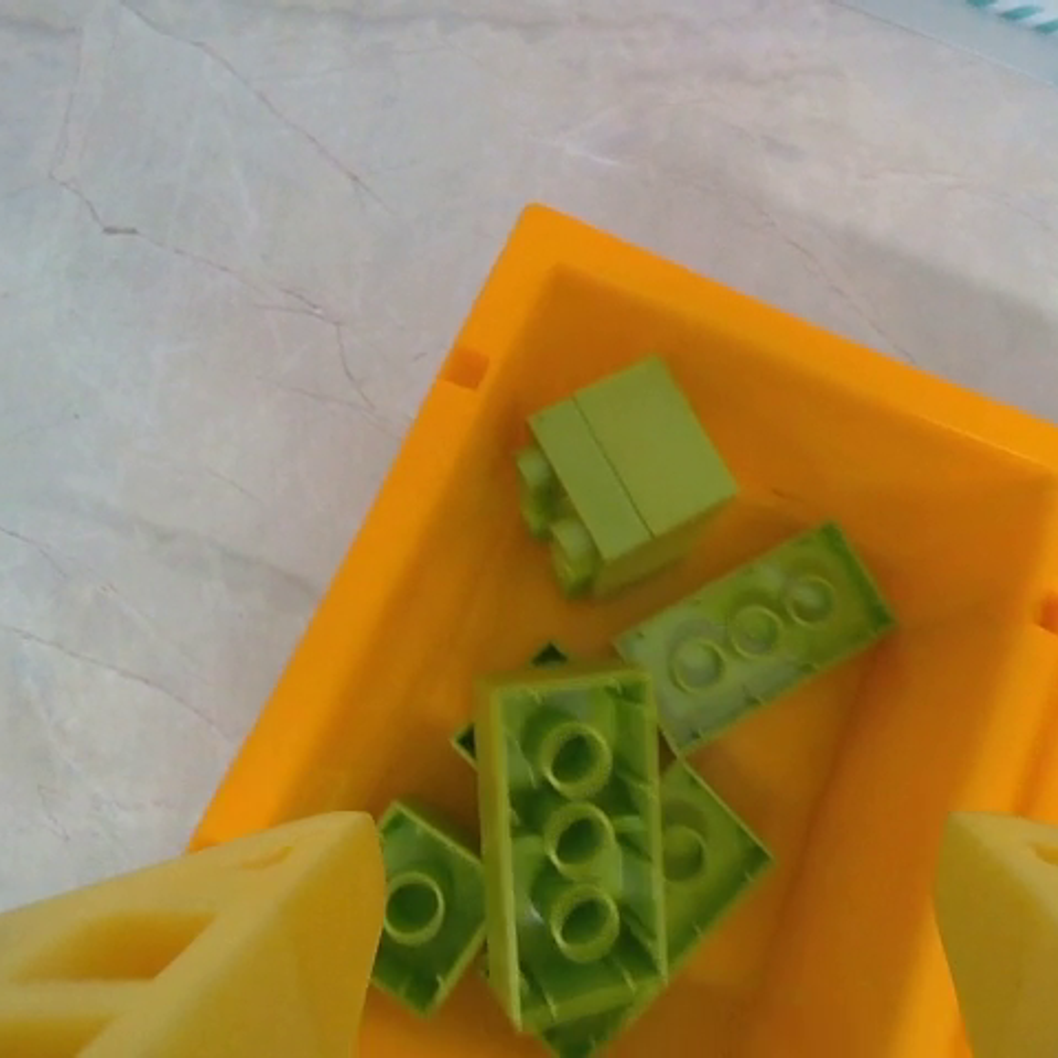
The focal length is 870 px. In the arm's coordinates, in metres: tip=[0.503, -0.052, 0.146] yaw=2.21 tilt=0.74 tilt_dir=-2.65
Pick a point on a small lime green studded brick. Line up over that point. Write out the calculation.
Small lime green studded brick: at (624, 479)
Where the gripper would land: (604, 821)
Error right in the image ≈ 0.001 m
Error up in the image ≈ 0.062 m
Image right, in the arm's axes = (cos(yaw), sin(yaw)) = (cos(2.21), sin(2.21)) = (-0.597, 0.803)
Image up, in the arm's axes = (-sin(yaw), cos(yaw)) = (-0.803, -0.597)
Move = error right * image right + error up * image up = 0.001 * (-0.597, 0.803) + 0.062 * (-0.803, -0.597) = (-0.050, -0.036) m
New position = tip + move = (0.503, -0.052) + (-0.050, -0.036) = (0.453, -0.088) m
Length of the move = sqrt((-0.050)^2 + (-0.036)^2) = 0.062 m
Lined up to begin with (within 0.02 m)? 0.062 >= 0.02, so no
